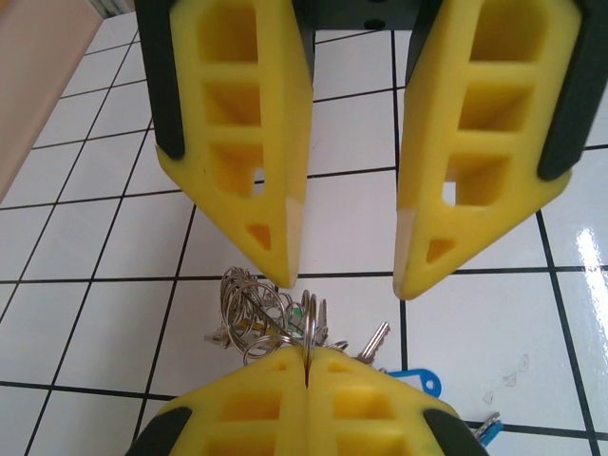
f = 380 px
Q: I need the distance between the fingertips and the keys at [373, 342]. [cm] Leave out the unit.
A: 18.4
